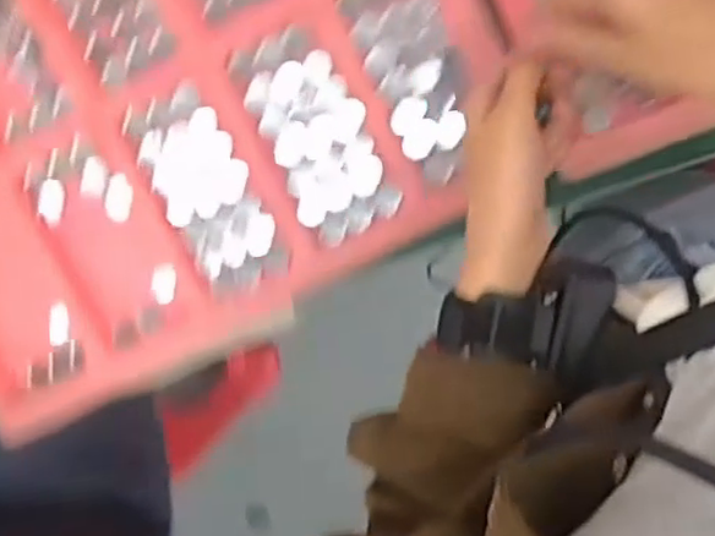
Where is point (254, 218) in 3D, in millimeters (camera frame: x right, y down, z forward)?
(-68, -35, 537)

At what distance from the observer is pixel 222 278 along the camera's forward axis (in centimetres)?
54.6

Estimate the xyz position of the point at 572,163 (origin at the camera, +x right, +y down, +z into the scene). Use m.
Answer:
(0.132, -0.066, 0.491)

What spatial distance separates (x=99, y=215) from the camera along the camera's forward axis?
21.75 inches

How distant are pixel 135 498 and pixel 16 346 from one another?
11.91 inches

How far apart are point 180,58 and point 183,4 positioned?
0.114 ft

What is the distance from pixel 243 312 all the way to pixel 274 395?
81.7 centimetres

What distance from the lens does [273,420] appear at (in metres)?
1.34

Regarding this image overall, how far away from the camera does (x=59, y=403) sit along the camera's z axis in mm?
589

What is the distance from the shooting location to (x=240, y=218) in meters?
0.54

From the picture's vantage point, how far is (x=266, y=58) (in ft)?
1.68

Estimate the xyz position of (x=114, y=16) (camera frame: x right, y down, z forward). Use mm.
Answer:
(-161, -167, 525)

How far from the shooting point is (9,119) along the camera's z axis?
1.783ft

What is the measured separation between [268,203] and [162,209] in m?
0.07

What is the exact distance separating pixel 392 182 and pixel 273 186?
0.08 meters

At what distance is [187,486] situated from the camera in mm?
1243

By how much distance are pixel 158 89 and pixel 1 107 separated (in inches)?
4.26

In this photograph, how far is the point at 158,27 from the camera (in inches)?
20.54
